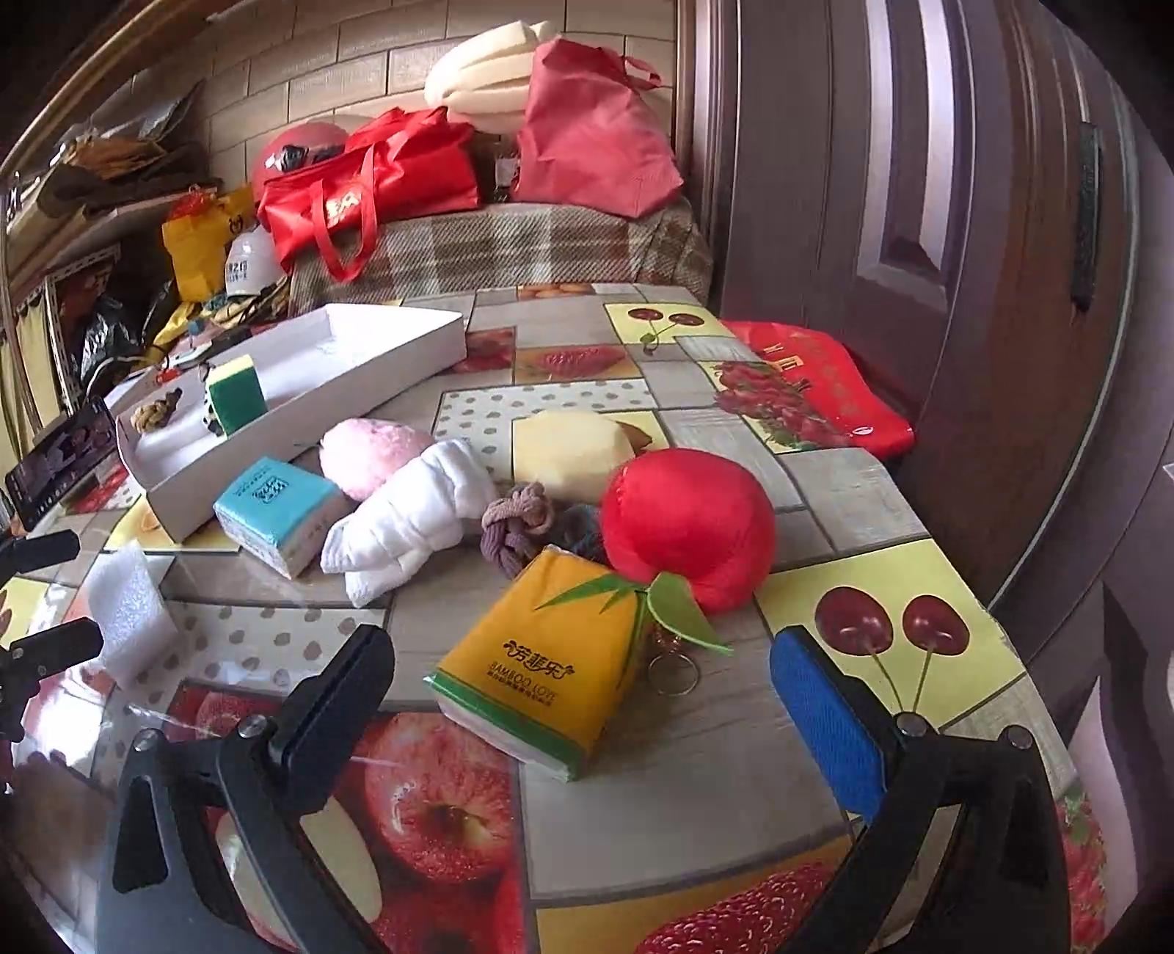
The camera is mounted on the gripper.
<question>To slide the white cloth near (409, 518) toward the centre of the photo, which side of it should I push, right or left?
a: left
b: right</question>
<answer>a</answer>
<question>If a scanner read the photo column by column starting from the right, which would it reach first: the red plush near (682, 511) or the green-yellow sponge near (234, 389)?
a: the red plush
b: the green-yellow sponge</question>
<answer>a</answer>
<question>If a flashlight at the yellow tissue pack near (536, 680) were aimed straight at the green-yellow sponge near (234, 389), which way across the photo would its beam point, left or right?
a: left
b: right</question>
<answer>a</answer>
